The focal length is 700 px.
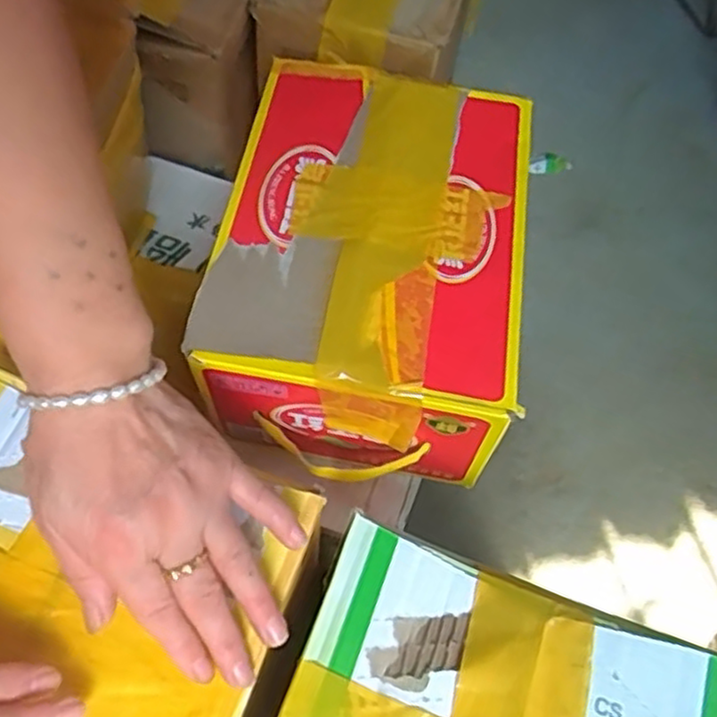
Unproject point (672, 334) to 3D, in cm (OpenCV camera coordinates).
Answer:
(37.0, -2.8, 82.7)

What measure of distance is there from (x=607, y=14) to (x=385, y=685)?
4.130ft

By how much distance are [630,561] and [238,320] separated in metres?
0.509

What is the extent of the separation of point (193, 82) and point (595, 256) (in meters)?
0.533

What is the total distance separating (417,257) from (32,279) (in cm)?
21.6

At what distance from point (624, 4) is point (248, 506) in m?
1.217

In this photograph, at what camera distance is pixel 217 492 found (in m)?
0.318

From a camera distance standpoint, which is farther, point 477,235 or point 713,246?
point 713,246

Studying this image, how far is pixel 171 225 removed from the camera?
0.603m

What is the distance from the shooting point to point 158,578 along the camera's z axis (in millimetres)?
306

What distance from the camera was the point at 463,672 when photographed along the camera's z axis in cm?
33.0

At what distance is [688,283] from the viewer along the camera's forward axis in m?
0.859

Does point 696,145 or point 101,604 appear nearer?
point 101,604

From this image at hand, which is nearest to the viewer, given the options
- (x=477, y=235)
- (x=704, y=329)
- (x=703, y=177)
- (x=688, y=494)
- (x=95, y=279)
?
(x=95, y=279)

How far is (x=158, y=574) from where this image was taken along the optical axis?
30.6 cm

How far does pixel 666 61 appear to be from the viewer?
112.7 centimetres

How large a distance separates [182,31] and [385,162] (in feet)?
0.722

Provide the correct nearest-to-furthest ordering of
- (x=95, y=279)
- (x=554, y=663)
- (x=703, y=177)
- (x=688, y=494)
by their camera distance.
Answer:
(x=95, y=279)
(x=554, y=663)
(x=688, y=494)
(x=703, y=177)

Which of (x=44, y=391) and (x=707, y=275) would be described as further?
(x=707, y=275)

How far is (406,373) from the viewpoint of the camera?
38.5cm

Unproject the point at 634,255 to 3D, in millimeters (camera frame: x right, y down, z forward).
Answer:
(346, -130, 879)

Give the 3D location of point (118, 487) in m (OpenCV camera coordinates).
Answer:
(-0.101, 0.054, 0.295)

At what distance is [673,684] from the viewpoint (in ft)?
1.086
